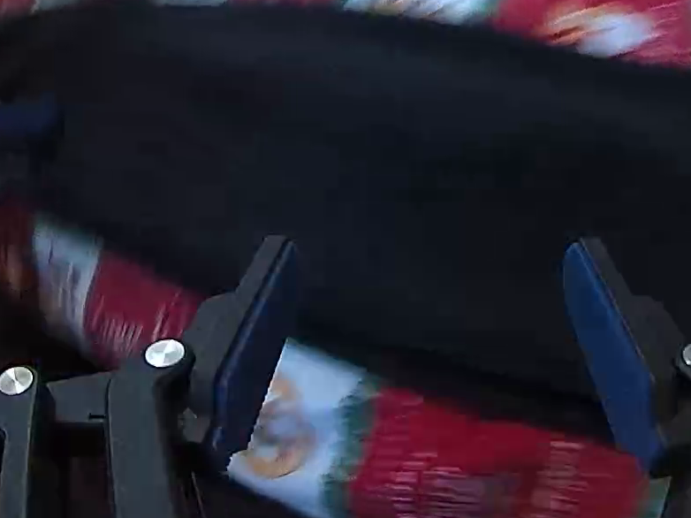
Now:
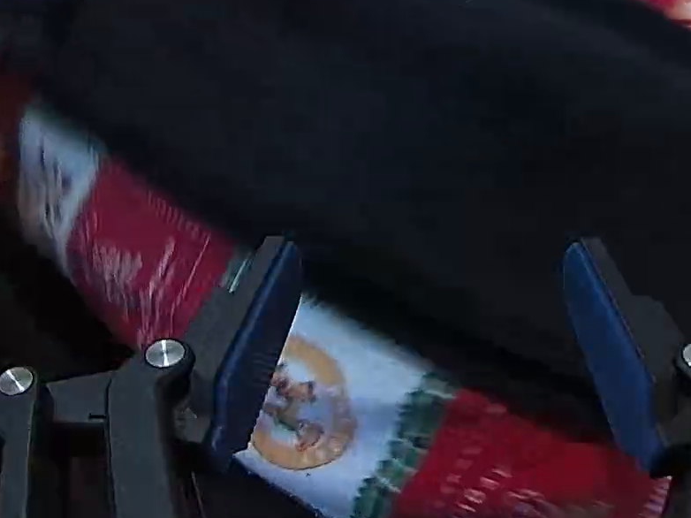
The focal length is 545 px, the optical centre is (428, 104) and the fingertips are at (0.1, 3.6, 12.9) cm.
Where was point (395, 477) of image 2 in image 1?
[350, 470]
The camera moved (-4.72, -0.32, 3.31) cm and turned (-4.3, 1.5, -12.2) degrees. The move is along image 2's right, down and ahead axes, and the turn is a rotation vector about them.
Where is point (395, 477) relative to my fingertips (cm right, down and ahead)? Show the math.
Match in image 1: (350, 470)
Lens distortion: too large to triangulate
Depth ~ 13.0 cm
Right of the camera ~ -1.0 cm
Down from the camera ~ 10.8 cm
From the fingertips = (right, down, depth) - fingertips = (-1.0, 10.8, 13.0) - (0.1, 3.6, 12.9) = (-1.1, 7.2, 0.1) cm
Is that point where the fingertips would close? no
